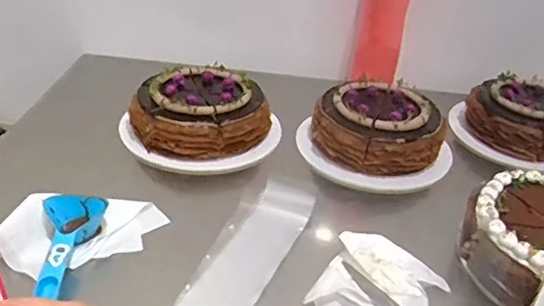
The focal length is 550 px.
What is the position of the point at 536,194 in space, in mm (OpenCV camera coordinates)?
(288, 45, 575)

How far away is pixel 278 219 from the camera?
23.16 inches

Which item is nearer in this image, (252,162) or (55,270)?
(55,270)

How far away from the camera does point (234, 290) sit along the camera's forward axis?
0.517 metres

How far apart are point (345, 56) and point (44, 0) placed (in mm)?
575

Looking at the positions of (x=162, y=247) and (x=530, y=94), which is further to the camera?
(x=530, y=94)

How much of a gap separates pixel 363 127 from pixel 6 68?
0.772 meters

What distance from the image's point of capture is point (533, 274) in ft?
1.566

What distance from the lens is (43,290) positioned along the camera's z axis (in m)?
0.487

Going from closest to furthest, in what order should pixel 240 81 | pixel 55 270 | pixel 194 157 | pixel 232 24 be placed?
pixel 55 270
pixel 194 157
pixel 240 81
pixel 232 24

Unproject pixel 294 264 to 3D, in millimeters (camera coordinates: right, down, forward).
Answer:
(23, 114, 550)

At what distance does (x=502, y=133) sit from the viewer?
745 millimetres

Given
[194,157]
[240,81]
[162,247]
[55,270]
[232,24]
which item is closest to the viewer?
[55,270]

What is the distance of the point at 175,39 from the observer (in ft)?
3.517

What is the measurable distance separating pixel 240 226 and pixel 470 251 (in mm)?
245

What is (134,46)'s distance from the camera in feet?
3.572

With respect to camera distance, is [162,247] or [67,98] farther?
[67,98]

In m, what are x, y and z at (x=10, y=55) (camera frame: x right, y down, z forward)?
(-0.499, -0.185, 1.098)

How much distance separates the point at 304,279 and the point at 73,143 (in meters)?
0.350

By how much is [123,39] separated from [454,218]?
0.729 metres

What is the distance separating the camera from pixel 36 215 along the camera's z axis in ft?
1.821

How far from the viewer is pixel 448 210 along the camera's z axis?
0.677 m

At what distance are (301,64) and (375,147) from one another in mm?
391
